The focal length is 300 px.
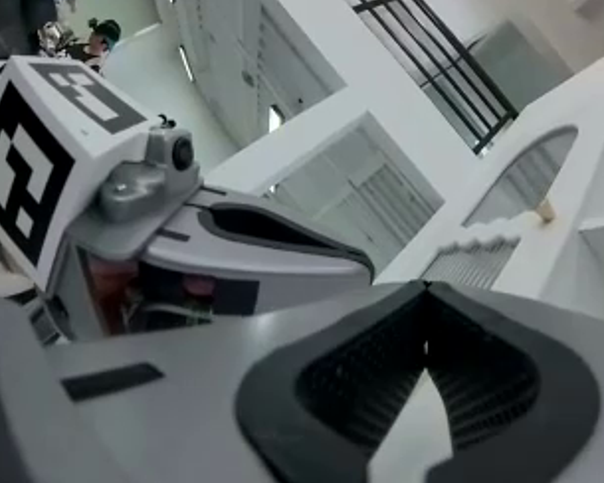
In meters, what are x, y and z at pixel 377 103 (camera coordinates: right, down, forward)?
(0.427, -0.845, 1.715)

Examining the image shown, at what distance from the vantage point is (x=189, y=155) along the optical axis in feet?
0.573

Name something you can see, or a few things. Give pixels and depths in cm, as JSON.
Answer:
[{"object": "knob", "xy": [543, 216], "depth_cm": 23.4}]

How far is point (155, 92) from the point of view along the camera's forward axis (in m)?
5.601

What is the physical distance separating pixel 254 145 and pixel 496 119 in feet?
6.353

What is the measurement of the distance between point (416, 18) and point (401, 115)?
1.217 meters

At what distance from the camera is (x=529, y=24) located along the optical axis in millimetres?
2012

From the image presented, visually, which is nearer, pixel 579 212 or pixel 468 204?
pixel 579 212

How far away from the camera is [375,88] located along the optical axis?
5.642ft

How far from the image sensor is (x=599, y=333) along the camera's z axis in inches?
2.16

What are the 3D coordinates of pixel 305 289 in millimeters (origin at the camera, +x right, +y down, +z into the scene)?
(1, 21, 144)

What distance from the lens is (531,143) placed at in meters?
0.420

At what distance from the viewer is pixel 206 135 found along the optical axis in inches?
225.46

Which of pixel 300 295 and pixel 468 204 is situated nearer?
pixel 300 295

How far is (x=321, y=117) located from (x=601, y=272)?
1.662 meters

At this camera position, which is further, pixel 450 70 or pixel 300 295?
pixel 450 70

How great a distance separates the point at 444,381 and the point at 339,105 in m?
1.800

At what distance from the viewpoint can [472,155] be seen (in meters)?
1.745
